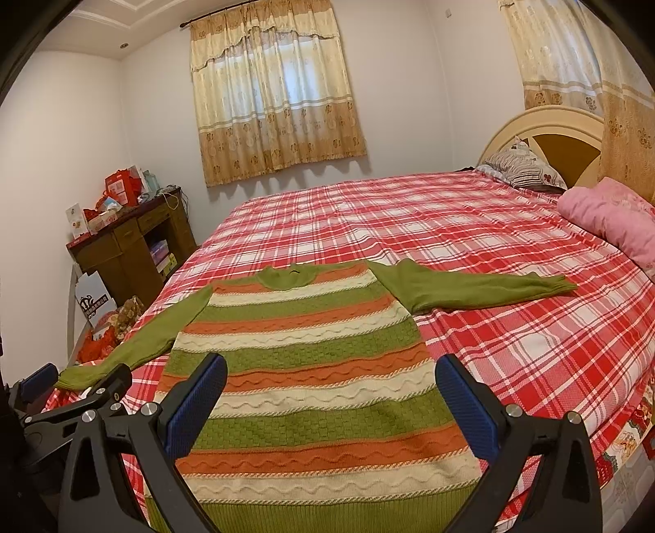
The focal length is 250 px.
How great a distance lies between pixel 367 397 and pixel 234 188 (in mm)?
2382

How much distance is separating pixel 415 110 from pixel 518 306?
2.345 m

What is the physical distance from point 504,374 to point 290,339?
315 mm

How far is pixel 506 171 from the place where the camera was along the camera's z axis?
1092 millimetres

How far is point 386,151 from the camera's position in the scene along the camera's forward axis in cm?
211.8

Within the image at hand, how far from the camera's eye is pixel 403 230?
69.4cm

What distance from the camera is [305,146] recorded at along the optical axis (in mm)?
2016

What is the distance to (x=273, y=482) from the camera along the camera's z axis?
204 millimetres

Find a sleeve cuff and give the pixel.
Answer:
[561, 282]

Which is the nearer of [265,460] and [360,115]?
[265,460]

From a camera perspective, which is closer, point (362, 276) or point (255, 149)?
point (362, 276)

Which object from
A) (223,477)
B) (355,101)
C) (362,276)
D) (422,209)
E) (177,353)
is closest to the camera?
(223,477)

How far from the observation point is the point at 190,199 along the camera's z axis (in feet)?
7.122

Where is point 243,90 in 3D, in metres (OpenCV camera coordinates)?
(-0.783, -1.719, 1.682)

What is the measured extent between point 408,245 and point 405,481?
525 mm

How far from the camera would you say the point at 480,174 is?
1.370 m

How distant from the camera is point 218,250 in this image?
2.517 feet

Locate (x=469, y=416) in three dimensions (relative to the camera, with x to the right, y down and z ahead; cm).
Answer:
(5.4, 5.2, 7.7)
